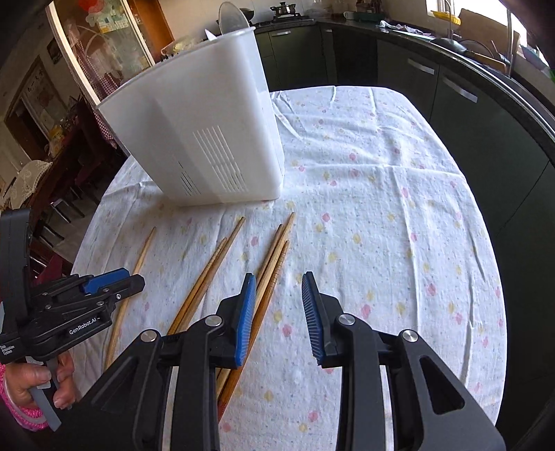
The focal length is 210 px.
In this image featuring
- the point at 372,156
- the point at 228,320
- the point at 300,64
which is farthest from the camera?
the point at 300,64

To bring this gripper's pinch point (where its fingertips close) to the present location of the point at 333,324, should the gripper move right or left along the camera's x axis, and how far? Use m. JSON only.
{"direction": "right", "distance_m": 0.021}

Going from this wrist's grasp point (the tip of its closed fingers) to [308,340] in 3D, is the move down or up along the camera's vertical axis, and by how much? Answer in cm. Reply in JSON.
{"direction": "down", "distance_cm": 4.5}

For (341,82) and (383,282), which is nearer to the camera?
(383,282)

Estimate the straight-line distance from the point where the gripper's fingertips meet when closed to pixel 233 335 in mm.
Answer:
59

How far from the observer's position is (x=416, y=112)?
258mm

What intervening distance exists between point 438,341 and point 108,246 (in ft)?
1.304

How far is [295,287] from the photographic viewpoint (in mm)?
164

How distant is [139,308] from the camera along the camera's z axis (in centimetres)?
18.1

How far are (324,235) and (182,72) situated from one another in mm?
168

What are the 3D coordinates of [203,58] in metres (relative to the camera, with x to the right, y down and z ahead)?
(-0.043, -0.101, 0.091)

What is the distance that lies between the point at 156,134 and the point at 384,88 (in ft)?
1.364

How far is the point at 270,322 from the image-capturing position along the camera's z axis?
15.3cm

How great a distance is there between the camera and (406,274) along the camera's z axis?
0.146 m

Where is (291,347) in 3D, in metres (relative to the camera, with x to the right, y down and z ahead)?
(0.012, 0.087, 0.140)

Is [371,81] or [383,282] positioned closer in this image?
[383,282]

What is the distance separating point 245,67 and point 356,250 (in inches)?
6.28

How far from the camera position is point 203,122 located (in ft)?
0.443

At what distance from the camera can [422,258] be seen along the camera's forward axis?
149mm

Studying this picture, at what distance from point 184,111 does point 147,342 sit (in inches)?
5.61

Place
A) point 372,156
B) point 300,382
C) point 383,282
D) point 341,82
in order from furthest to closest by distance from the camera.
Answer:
point 341,82
point 372,156
point 383,282
point 300,382

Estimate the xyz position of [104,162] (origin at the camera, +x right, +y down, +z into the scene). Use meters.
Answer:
(-1.423, -0.554, 1.288)

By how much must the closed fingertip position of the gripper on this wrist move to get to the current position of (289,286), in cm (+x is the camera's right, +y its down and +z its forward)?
(0.9, 0.9, 3.7)

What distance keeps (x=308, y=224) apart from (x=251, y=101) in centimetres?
11.6

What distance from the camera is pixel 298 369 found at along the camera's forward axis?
0.426 feet

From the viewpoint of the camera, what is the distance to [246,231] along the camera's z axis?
0.661ft

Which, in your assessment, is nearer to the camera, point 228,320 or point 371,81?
point 228,320
